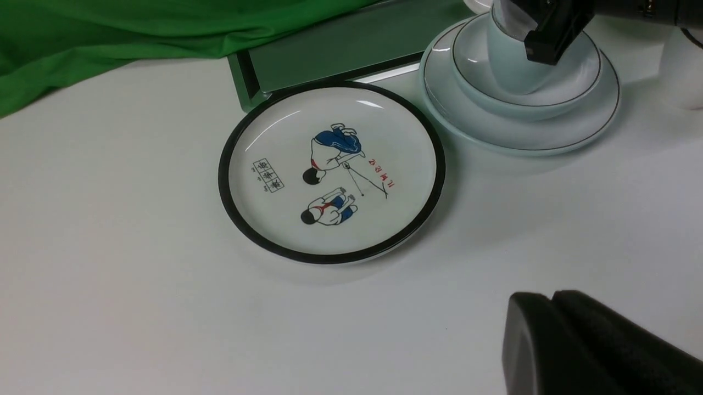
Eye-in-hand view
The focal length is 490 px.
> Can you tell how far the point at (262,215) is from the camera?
411 mm
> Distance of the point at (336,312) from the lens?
373 mm
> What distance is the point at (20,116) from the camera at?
492 mm
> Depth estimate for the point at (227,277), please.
392 mm
